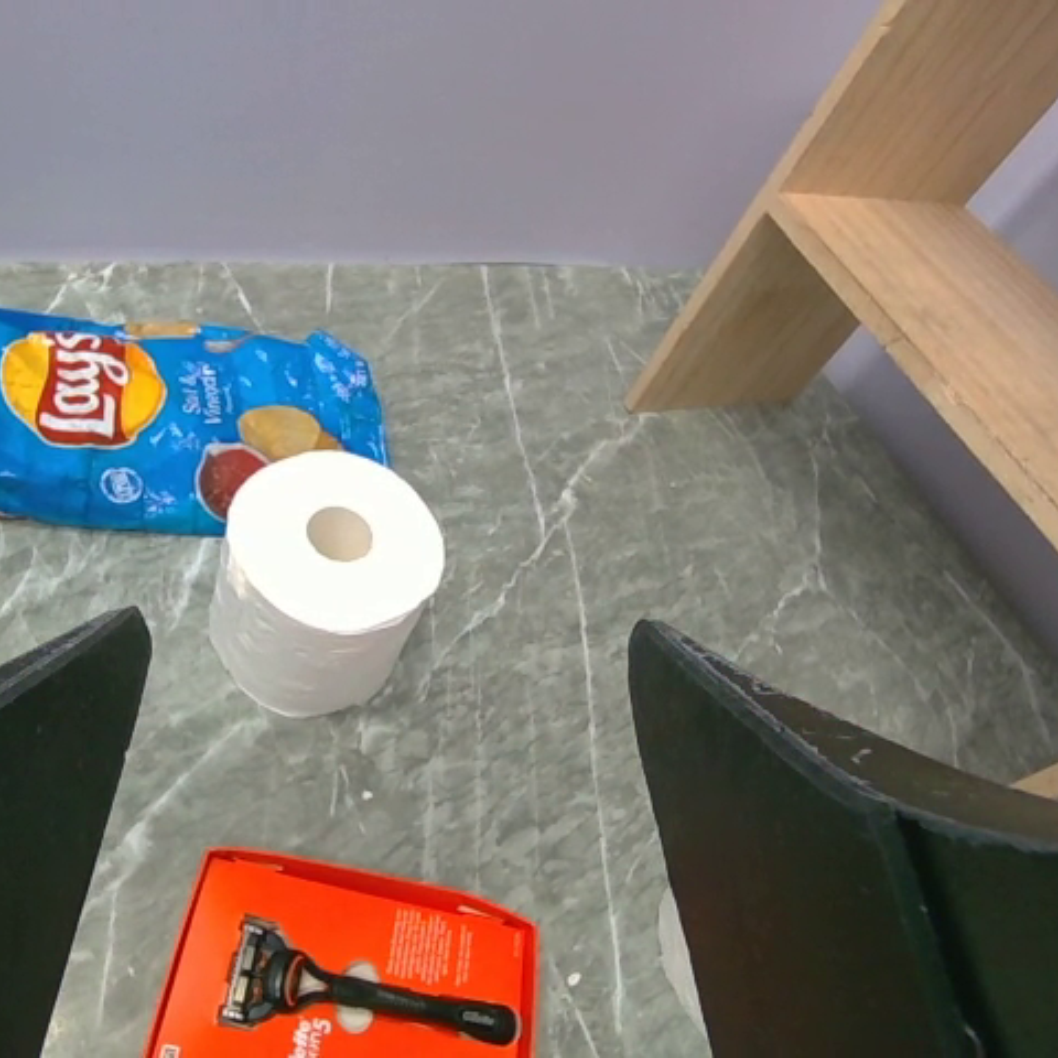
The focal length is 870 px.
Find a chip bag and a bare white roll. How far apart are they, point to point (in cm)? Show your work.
Chip bag: at (60, 419), depth ~ 51.4 cm
Bare white roll: at (336, 549), depth ~ 45.6 cm
Gap across the image ~ 18.7 cm
Depth gap = 51.4 - 45.6 = 5.8 cm
Total distance = sqrt(gap across the image**2 + depth gap**2) = sqrt(18.7**2 + 5.8**2) = 19.6 cm
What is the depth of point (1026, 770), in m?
0.62
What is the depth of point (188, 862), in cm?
42.5
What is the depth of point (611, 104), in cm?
71.7
